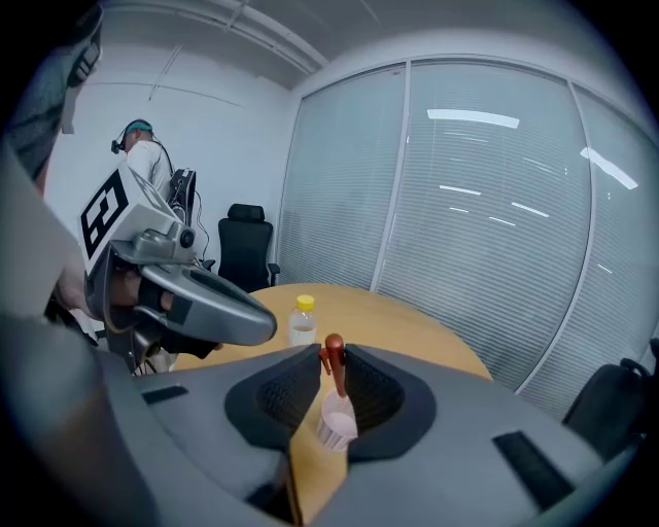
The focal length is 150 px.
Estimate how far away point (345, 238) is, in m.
1.02
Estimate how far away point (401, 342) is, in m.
0.51
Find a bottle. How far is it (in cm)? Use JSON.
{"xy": [301, 321], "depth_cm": 35.4}
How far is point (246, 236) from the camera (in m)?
1.33
